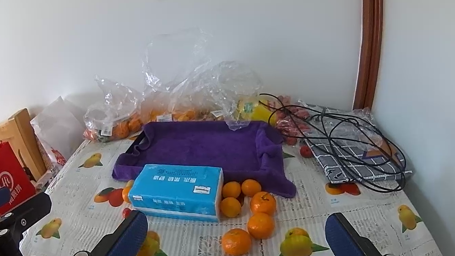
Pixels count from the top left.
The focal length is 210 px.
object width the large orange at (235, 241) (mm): 42
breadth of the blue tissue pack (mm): 94
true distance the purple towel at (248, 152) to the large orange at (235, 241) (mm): 252
